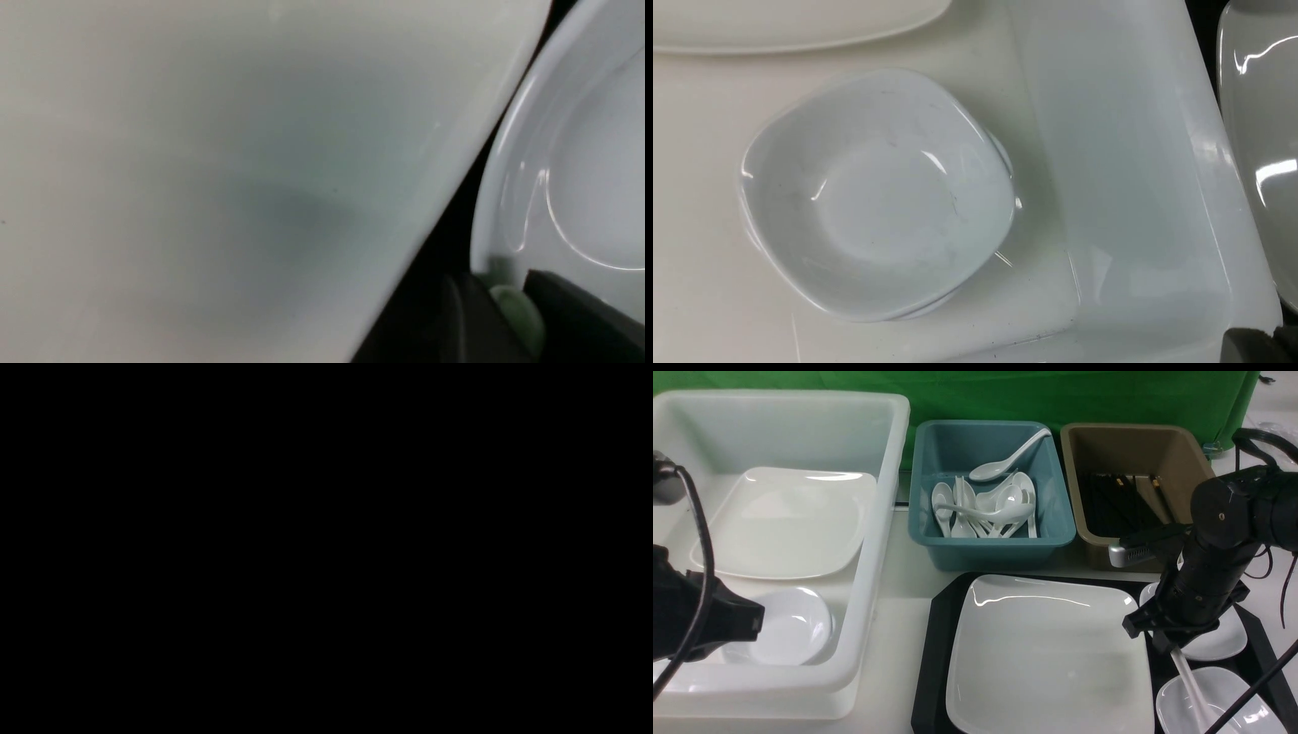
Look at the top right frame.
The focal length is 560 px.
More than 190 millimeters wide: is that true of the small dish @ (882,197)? no
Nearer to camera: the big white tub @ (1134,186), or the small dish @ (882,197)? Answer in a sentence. Between the big white tub @ (1134,186) and the small dish @ (882,197), the lens is nearest to the big white tub.
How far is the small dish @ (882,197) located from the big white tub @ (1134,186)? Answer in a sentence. The 3D distance between the small dish @ (882,197) and the big white tub @ (1134,186) comes to 13.7 centimeters.
